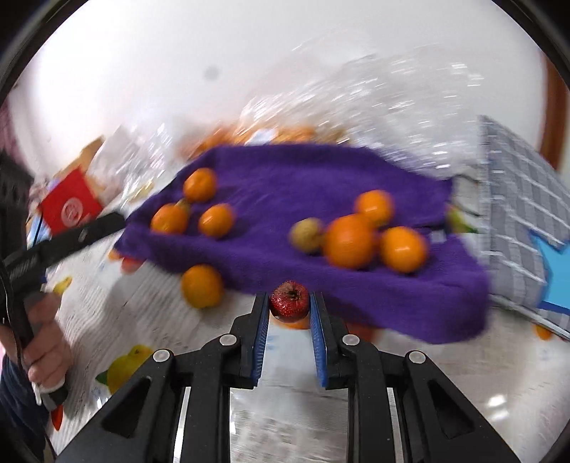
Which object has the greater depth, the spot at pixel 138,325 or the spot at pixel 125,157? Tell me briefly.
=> The spot at pixel 125,157, it's more distant.
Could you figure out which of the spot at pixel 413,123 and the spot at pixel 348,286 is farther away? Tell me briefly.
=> I'd go with the spot at pixel 413,123.
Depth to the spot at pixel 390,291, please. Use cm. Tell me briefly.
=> Roughly 11.6 centimetres from the viewpoint.
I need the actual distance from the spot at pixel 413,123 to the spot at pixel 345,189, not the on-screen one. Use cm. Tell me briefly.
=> Just about 14.7 centimetres.
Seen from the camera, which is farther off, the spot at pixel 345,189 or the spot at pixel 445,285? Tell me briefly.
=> The spot at pixel 345,189 is further away.
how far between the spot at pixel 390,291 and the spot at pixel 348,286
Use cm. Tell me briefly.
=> It comes to 2.6 centimetres.
